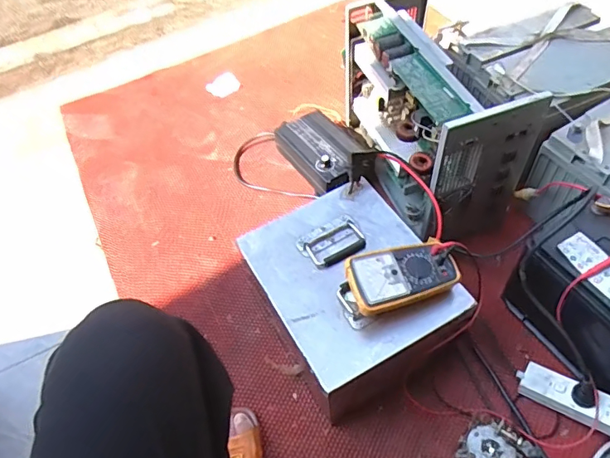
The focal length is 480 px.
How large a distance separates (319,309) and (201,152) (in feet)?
1.981

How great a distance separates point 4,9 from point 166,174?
101.6cm

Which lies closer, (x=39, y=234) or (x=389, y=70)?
(x=389, y=70)

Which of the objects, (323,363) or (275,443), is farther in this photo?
(275,443)

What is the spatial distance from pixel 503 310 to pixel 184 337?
2.141 ft

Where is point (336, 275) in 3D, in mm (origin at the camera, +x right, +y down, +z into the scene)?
(49, 74, 754)

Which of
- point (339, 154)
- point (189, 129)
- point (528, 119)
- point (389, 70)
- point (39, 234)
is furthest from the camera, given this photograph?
point (39, 234)

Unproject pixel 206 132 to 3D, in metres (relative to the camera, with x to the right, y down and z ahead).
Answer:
(-0.248, -0.243, 1.204)

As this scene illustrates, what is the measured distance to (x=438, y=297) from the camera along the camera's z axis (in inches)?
28.82

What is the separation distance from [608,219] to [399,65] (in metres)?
0.421

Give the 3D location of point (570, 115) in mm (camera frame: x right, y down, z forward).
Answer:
(484, -206, 879)

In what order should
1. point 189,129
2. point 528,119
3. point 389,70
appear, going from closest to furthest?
1. point 528,119
2. point 389,70
3. point 189,129

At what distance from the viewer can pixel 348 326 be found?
70.5 centimetres

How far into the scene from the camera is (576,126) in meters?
0.856

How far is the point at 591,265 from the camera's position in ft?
2.321

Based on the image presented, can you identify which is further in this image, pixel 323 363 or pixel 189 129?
pixel 189 129

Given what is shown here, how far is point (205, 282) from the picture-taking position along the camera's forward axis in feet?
3.131

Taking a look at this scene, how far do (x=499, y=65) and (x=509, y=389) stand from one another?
0.599 meters

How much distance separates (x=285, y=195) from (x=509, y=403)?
586mm

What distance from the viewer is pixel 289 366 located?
839mm

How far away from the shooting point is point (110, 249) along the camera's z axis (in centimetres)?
103.8

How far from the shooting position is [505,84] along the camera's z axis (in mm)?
926

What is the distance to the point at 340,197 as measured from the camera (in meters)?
0.847
